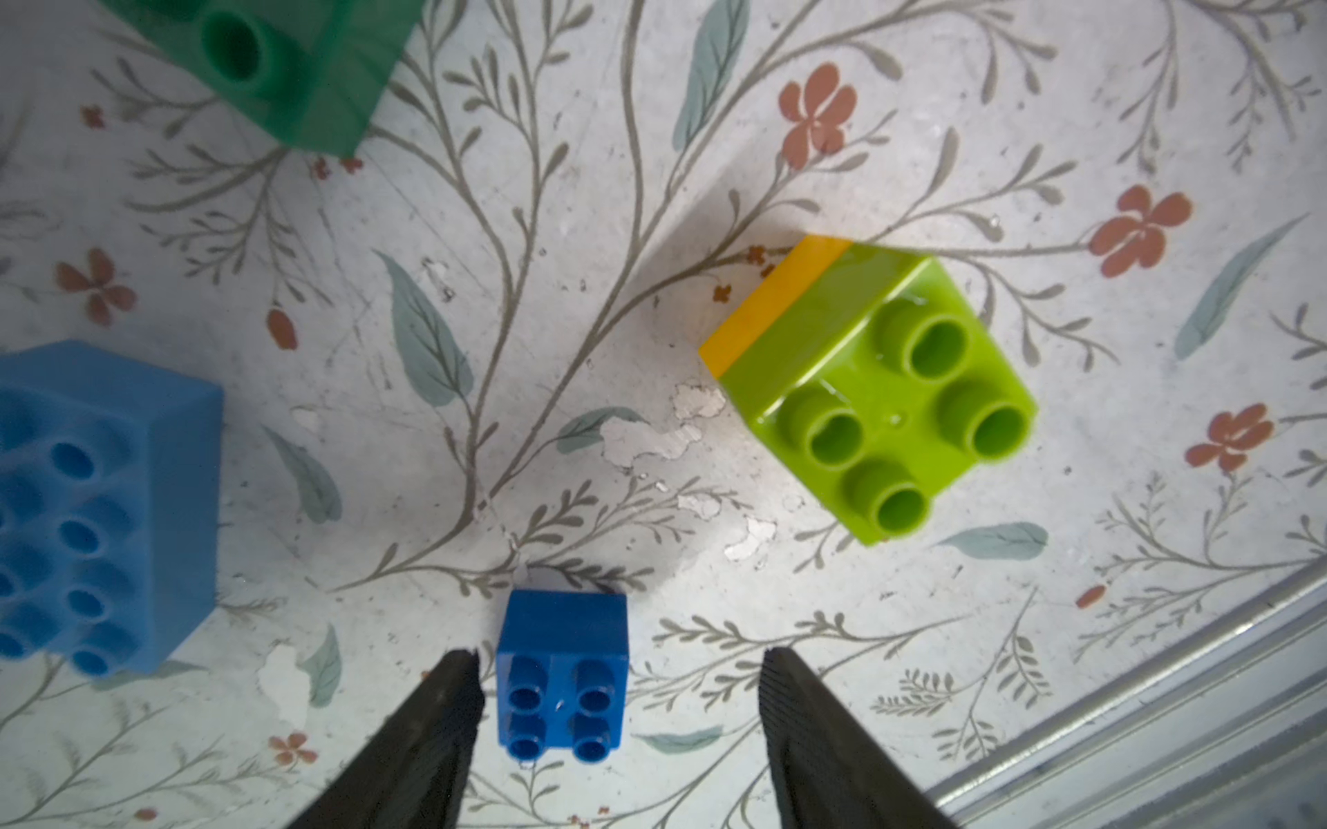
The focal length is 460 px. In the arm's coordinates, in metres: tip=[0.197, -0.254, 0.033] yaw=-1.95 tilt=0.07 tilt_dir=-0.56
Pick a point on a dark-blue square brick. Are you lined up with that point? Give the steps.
Dark-blue square brick: pixel (562, 675)
Spot straight below the gripper: (631, 584)
Error right in the image: about -0.016 m
Error up in the image: about -0.011 m
Image right, in the arm's axes = (cos(yaw), sin(yaw)) = (cos(-1.95), sin(-1.95)) = (-0.370, -0.929)
Image up, in the arm's axes = (-sin(yaw), cos(yaw)) = (0.929, -0.370)
Move = error right * image right + error up * image up = -0.016 * (-0.370, -0.929) + (-0.011) * (0.929, -0.370) = (-0.004, 0.019) m
Target = tip + move = (0.197, -0.254) + (-0.004, 0.019) = (0.193, -0.235) m
Length of the move = sqrt((-0.004)^2 + 0.019^2) = 0.019 m
Lined up (within 0.02 m)? 0.019 < 0.02, so yes
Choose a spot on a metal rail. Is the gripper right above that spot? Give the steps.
Metal rail: pixel (1150, 718)
Spot straight below the gripper: (631, 584)
Error right in the image: about 0.156 m
Error up in the image: about -0.051 m
Image right, in the arm's axes = (cos(yaw), sin(yaw)) = (cos(-1.95), sin(-1.95)) = (-0.370, -0.929)
Image up, in the arm's axes = (-sin(yaw), cos(yaw)) = (0.929, -0.370)
Move = error right * image right + error up * image up = 0.156 * (-0.370, -0.929) + (-0.051) * (0.929, -0.370) = (-0.105, -0.126) m
Target = tip + move = (0.197, -0.254) + (-0.105, -0.126) = (0.092, -0.380) m
Length of the move = sqrt((-0.105)^2 + (-0.126)^2) = 0.164 m
Lined up (within 0.02 m)? 0.164 >= 0.02, so no
